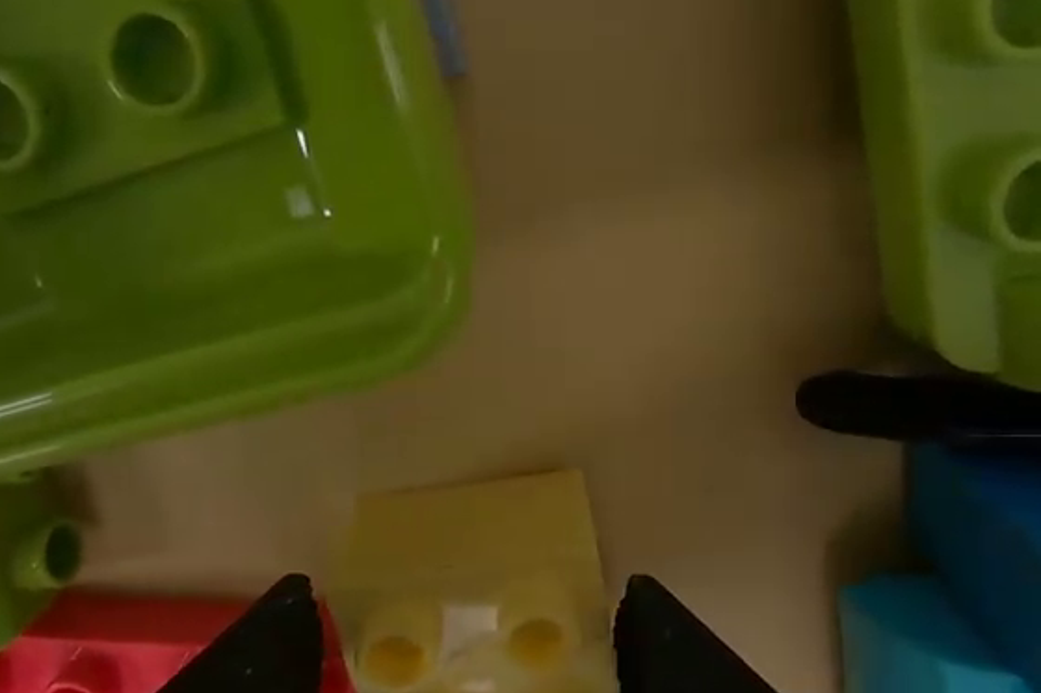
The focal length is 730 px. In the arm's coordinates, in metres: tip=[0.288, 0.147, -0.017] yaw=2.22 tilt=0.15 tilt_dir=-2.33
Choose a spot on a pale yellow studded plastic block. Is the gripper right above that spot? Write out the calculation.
Pale yellow studded plastic block: at (474, 536)
Where the gripper would land: (465, 617)
Error right in the image ≈ 0.001 m
Error up in the image ≈ 0.014 m
Image right, in the arm's axes = (cos(yaw), sin(yaw)) = (cos(2.22), sin(2.22)) = (-0.605, 0.797)
Image up, in the arm's axes = (-sin(yaw), cos(yaw)) = (-0.797, -0.605)
Move = error right · image right + error up · image up = 0.001 · (-0.605, 0.797) + 0.014 · (-0.797, -0.605) = (-0.012, -0.008) m
Target = tip + move = (0.288, 0.147) + (-0.012, -0.008) = (0.276, 0.139) m
Distance to move = √((-0.012)² + (-0.008)²) = 0.014 m
Lined up (within 0.02 m)? 0.014 < 0.02, so yes
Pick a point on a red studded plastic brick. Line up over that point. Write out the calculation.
Red studded plastic brick: at (105, 643)
Where the gripper would land: (465, 617)
Error right in the image ≈ -0.050 m
Error up in the image ≈ -0.006 m
Image right, in the arm's axes = (cos(yaw), sin(yaw)) = (cos(2.22), sin(2.22)) = (-0.605, 0.797)
Image up, in the arm's axes = (-sin(yaw), cos(yaw)) = (-0.797, -0.605)
Move = error right · image right + error up · image up = -0.050 · (-0.605, 0.797) + (-0.006) · (-0.797, -0.605) = (0.035, -0.036) m
Target = tip + move = (0.288, 0.147) + (0.035, -0.036) = (0.323, 0.111) m
Distance to move = √(0.035² + (-0.036)²) = 0.050 m
Lined up to begin with (within 0.02 m)? 0.050 ≥ 0.02, so no
